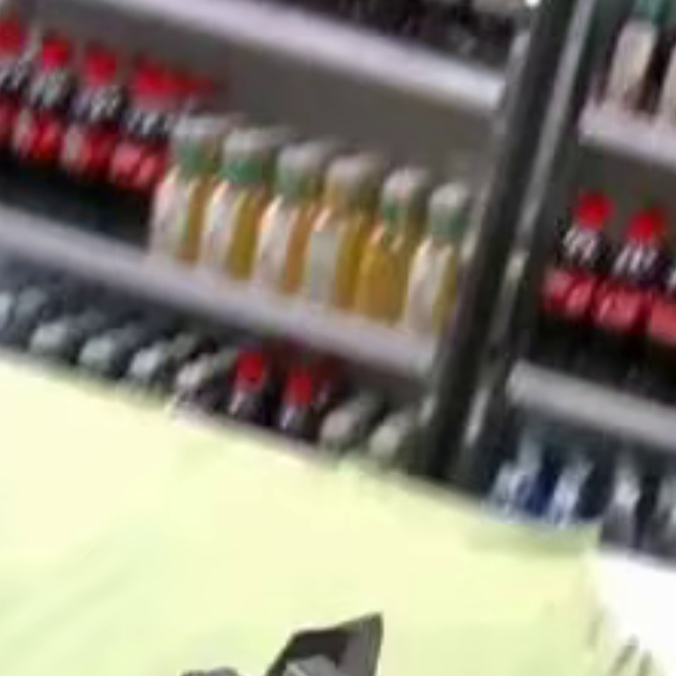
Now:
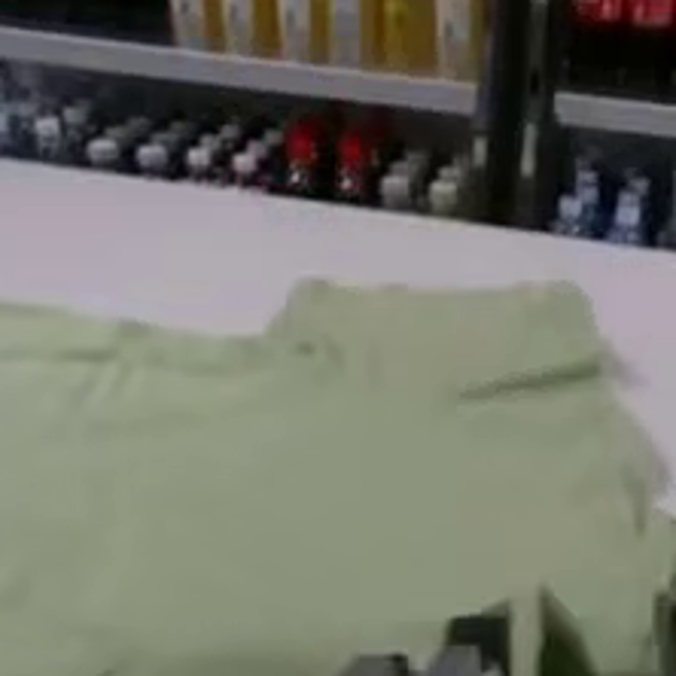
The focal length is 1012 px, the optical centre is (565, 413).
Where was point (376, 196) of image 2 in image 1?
[316, 433]
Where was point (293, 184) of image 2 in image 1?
[235, 406]
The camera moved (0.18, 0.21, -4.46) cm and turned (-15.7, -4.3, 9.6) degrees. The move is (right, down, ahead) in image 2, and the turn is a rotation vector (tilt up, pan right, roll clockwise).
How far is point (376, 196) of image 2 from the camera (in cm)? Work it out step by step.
Match in image 1: (316, 433)
Lens distortion: small
Without the rotation = (316, 433) rotated by (15.7, 4.3, -9.6) degrees = (373, 189)
Disparity in y = 189 − 196 = -7 px, too small to triangulate
Estimated depth ≈ 147.6 cm
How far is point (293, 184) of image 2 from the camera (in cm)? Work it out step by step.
Match in image 1: (235, 406)
Lens distortion: small
Without the rotation = (235, 406) rotated by (15.7, 4.3, -9.6) degrees = (288, 176)
Disparity in y = 176 − 184 = -8 px, too small to triangulate
Estimated depth ≈ 144.7 cm
